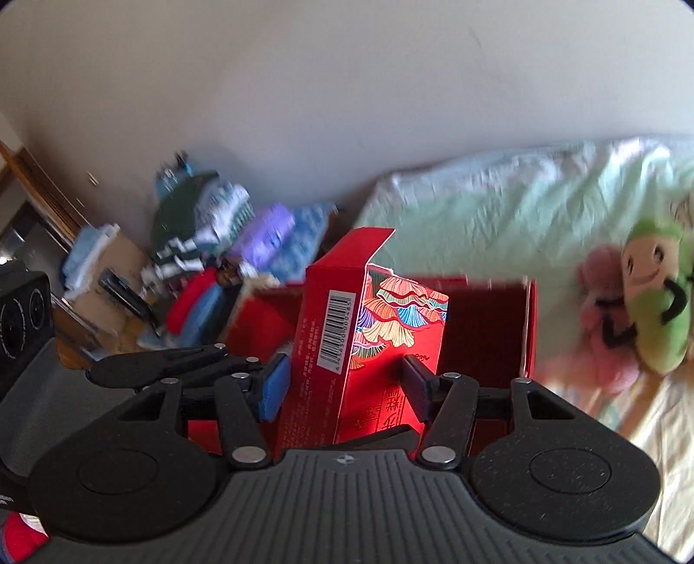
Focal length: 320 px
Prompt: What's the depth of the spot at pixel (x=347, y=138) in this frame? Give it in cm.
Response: 62.5 centimeters

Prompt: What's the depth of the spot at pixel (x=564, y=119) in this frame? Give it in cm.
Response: 39.0 centimeters

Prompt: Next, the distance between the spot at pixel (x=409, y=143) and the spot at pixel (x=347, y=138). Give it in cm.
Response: 13.1 centimeters

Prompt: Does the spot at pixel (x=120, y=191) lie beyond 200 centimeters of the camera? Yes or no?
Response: no

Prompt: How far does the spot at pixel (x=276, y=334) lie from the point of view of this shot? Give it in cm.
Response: 37.1 centimeters

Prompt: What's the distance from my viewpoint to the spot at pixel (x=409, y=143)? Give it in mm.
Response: 577 millimeters

